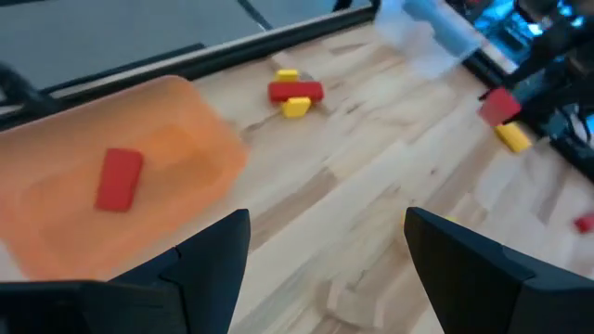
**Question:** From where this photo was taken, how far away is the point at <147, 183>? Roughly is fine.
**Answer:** Around 31 centimeters.

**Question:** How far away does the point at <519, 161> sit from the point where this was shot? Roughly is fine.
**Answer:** Around 55 centimeters.

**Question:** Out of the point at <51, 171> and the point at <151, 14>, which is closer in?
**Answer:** The point at <51, 171>.

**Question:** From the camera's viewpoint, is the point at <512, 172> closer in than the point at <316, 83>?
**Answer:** Nope.

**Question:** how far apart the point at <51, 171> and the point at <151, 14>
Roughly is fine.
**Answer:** Around 164 centimeters.

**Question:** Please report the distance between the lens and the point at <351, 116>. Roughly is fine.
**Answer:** Around 46 centimeters.

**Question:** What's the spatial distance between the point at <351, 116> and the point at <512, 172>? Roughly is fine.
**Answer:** Around 32 centimeters.

